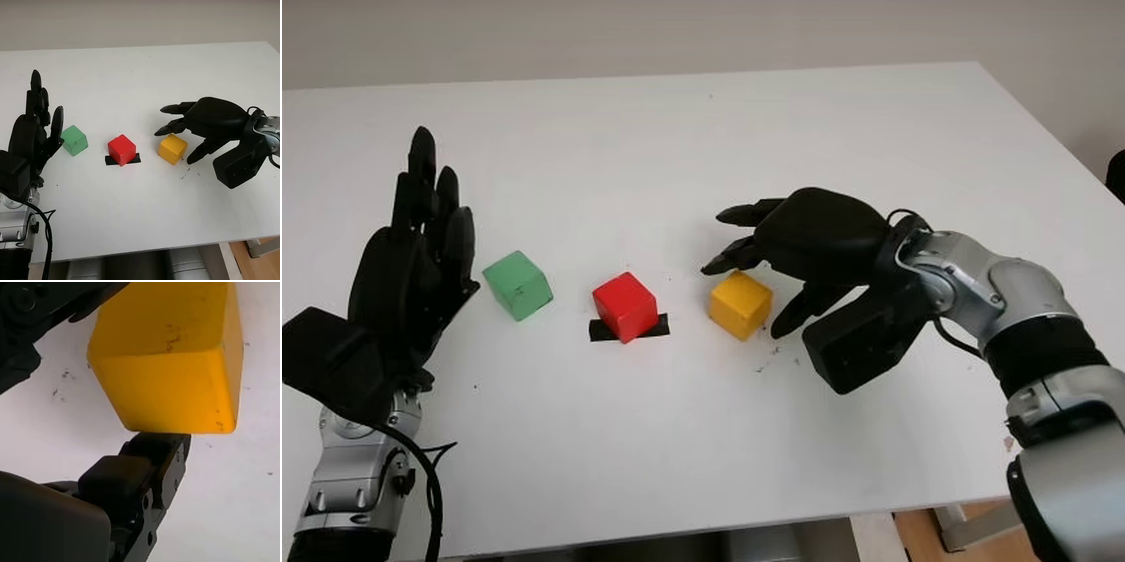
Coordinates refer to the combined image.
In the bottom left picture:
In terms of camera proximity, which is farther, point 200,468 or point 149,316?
point 200,468

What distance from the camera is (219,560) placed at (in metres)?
0.49

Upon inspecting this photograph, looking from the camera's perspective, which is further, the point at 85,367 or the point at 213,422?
the point at 85,367

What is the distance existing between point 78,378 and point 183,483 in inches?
5.32

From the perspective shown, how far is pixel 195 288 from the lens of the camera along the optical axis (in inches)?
5.77

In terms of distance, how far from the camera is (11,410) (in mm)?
290

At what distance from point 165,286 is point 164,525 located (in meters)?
0.32

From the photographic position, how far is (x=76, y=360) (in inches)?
8.82

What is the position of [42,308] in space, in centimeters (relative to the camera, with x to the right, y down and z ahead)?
(-2.1, -2.5, 9.0)

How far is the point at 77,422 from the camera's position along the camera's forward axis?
11.20 inches

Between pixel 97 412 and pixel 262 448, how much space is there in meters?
0.10

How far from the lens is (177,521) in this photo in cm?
40.8

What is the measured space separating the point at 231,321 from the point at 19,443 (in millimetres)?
231

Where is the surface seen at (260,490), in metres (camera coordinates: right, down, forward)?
(0.084, 0.049, 0.315)

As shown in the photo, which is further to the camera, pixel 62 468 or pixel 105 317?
pixel 62 468

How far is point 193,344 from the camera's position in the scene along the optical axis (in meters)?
0.13

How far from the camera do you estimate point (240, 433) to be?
0.26 meters
